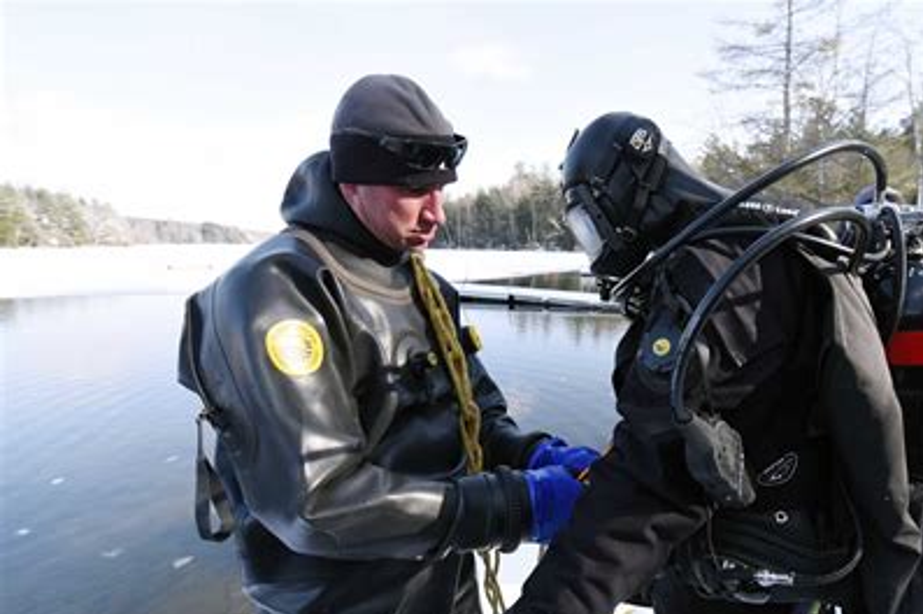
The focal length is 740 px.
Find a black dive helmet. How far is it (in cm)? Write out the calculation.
Pixel: (628, 191)
Endpoints: (621, 277), (633, 115)
Size in pixels = √((633 - 621)² + (277 - 115)²) = 162 px
Physical size ≈ 21.1 cm
Depth = focal length × physical size / size in pixels = 740 × 21.1 / 162 = 96.4 cm
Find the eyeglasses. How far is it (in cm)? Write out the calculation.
Pixel: (424, 150)
Endpoints: (361, 133), (463, 154)
Size in pixels = √((463 - 361)² + (154 - 133)²) = 104 px
Physical size ≈ 15.3 cm
Depth = focal length × physical size / size in pixels = 740 × 15.3 / 104 = 108.9 cm
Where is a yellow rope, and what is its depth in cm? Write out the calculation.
Pixel: (461, 396)
Endpoints: (419, 252), (503, 610)
Size in pixels = √((503 - 419)² + (610 - 252)²) = 368 px
Physical size ≈ 58.7 cm
Depth = focal length × physical size / size in pixels = 740 × 58.7 / 368 = 118.0 cm
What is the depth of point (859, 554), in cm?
94.6
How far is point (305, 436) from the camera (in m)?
0.905
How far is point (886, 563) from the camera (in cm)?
94.2
